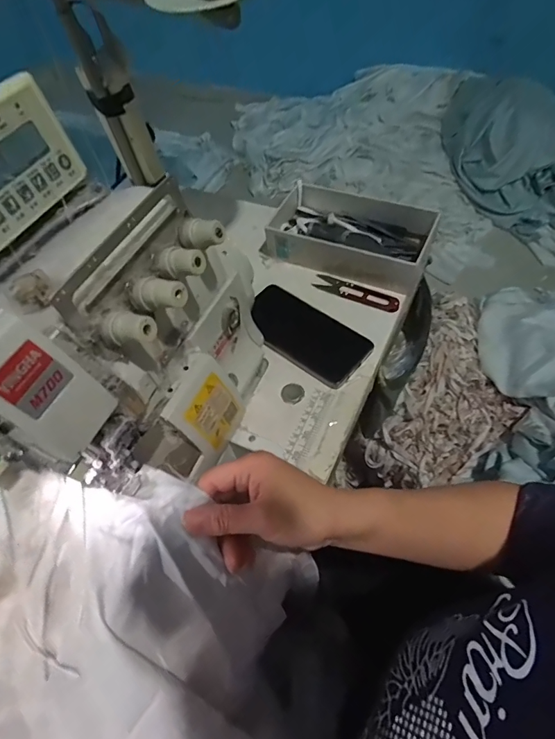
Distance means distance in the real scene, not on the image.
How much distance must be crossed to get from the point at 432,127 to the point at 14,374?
200.9 centimetres

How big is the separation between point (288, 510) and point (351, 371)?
21.9 cm

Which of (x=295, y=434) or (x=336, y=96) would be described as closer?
(x=295, y=434)

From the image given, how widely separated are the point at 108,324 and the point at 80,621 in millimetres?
189

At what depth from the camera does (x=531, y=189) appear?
5.164 ft

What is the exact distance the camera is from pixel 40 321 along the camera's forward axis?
0.265 meters

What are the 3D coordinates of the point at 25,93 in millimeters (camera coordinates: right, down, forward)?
(-168, -183, 288)

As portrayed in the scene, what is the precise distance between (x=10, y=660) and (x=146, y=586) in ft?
0.284

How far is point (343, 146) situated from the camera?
1.910 metres

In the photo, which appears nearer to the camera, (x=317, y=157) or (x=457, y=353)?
(x=457, y=353)

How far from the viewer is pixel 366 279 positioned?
54.2 cm

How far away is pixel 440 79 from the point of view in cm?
171.7

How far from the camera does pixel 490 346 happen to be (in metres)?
0.820

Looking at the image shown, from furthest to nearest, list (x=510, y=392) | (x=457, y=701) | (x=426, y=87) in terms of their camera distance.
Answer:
(x=426, y=87) > (x=510, y=392) > (x=457, y=701)

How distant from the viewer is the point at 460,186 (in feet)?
5.455

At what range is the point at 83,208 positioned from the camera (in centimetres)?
32.8

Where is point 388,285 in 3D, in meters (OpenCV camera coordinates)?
(0.146, -0.109, 0.530)

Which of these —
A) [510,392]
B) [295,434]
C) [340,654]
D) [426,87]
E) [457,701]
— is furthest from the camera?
[426,87]

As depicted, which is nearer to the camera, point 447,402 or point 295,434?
point 295,434

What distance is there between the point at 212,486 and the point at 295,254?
1.187ft

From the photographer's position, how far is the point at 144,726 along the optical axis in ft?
0.784

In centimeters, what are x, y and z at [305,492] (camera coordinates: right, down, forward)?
(2.2, 9.3, 29.9)

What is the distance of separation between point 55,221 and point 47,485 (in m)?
0.199
